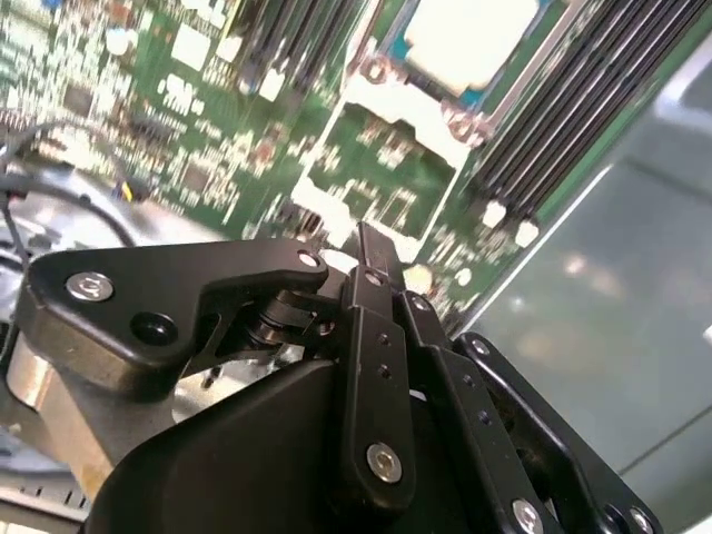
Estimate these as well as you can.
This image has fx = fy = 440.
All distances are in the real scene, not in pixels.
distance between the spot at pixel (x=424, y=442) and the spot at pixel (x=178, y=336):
4.7cm
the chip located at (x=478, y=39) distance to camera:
17.7cm
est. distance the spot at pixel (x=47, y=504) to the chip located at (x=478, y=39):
27.6cm
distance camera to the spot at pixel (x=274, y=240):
11.0cm
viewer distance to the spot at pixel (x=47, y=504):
19.7cm
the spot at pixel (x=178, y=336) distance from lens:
6.8cm
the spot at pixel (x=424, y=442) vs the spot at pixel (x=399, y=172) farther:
The spot at pixel (x=399, y=172)
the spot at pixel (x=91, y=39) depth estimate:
18.2cm
